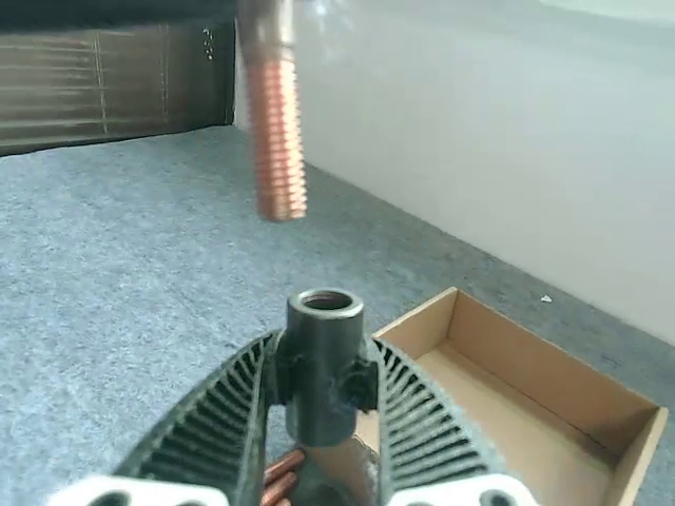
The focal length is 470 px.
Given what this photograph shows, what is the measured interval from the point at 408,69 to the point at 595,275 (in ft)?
0.938

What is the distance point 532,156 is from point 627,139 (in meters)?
0.081

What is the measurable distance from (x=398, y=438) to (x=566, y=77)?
16.25 inches

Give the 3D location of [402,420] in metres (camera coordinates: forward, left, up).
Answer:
(0.093, -0.010, -0.033)

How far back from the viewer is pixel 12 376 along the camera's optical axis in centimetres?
29.4

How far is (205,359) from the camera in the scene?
0.329m

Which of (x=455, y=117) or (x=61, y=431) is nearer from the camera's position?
(x=61, y=431)

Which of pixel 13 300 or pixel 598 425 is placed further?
pixel 13 300

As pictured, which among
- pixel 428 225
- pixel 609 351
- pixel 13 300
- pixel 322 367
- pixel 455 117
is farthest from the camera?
pixel 428 225

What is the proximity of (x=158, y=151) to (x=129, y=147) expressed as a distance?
0.041 m

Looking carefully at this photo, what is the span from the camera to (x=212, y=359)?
329mm

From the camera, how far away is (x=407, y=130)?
21.42 inches

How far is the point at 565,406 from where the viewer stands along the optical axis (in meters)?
0.320

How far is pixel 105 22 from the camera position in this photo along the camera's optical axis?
0.289ft

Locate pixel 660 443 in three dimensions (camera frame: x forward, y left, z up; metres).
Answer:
(0.319, -0.209, -0.128)

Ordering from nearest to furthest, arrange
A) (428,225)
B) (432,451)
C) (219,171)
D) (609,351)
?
(432,451), (609,351), (428,225), (219,171)

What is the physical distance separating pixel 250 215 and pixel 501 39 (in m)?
0.305

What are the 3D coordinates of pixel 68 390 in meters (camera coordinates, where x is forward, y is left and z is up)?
(0.292, 0.173, -0.084)

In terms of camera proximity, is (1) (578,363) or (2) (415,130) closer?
(1) (578,363)

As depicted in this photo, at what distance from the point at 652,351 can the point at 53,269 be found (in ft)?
1.663

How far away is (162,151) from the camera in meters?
0.649

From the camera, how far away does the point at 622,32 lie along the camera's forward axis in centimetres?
37.1

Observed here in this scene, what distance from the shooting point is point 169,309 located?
370 mm
